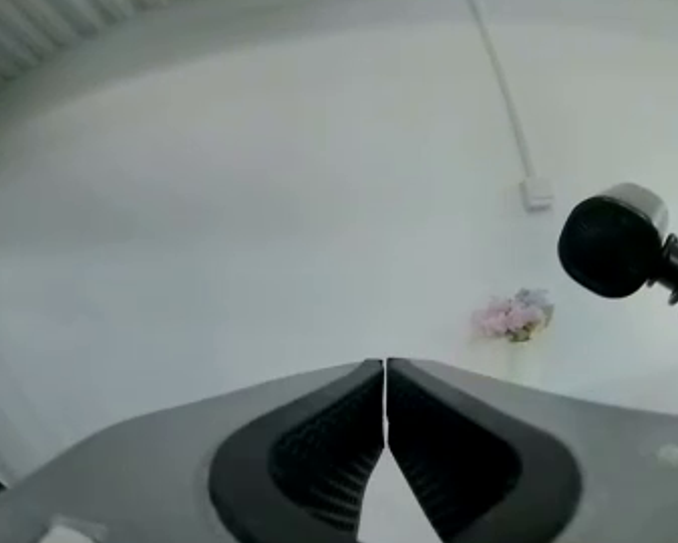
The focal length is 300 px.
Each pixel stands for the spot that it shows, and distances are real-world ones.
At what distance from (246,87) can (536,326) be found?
118.3cm

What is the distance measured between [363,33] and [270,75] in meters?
0.387

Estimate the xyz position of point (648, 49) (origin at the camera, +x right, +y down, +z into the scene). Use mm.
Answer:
(1348, -927, 677)

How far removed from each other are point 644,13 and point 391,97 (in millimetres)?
1495

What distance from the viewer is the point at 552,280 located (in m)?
0.727

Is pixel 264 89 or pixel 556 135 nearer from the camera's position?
pixel 556 135

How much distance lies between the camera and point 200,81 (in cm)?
102.5

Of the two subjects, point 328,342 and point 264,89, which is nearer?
point 328,342

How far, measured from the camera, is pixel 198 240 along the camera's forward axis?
36.98 inches

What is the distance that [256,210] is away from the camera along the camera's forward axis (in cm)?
91.0

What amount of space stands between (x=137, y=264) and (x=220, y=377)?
474 mm

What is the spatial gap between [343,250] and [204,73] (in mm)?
929

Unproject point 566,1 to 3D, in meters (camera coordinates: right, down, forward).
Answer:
(0.983, -1.174, 0.769)

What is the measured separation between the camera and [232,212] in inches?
36.42

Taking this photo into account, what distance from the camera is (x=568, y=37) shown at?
0.760 metres

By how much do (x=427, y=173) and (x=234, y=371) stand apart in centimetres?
79.5

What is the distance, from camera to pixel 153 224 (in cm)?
98.2

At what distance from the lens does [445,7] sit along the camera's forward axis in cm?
86.8

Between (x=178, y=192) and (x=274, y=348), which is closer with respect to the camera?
(x=274, y=348)

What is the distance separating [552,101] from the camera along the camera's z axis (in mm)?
760

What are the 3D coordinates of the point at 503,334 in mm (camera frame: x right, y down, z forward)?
(367, 157, 634)
